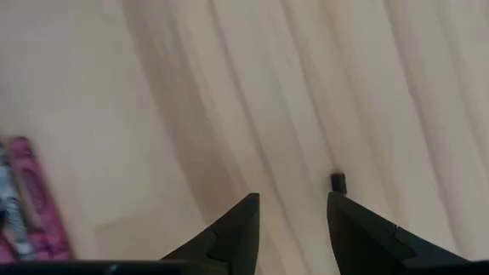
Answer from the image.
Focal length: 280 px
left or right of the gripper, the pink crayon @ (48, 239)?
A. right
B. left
B
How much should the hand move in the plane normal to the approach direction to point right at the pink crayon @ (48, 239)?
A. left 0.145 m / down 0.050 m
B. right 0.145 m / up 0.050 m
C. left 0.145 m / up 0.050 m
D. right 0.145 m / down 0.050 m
A
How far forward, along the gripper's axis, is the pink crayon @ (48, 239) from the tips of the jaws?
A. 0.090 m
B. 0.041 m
B
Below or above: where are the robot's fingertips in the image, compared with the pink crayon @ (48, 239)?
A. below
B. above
B
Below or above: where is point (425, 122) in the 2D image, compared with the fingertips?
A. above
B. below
A
